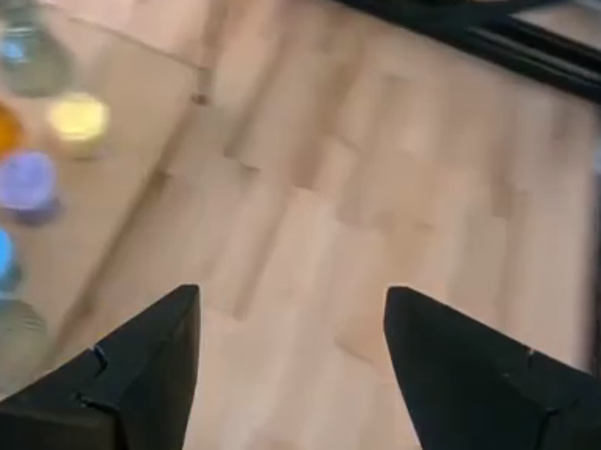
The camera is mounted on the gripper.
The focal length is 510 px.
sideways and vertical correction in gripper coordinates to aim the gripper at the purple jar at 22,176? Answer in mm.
The in-plane displacement from the gripper axis to the purple jar at 22,176 amounts to 194 mm to the left and 52 mm down.
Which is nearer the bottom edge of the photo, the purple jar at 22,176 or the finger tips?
The finger tips are nearer the bottom of the photo than the purple jar at 22,176.
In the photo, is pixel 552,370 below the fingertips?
Yes.
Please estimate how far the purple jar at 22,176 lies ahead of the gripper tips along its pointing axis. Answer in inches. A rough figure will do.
12 in from the fingertips.
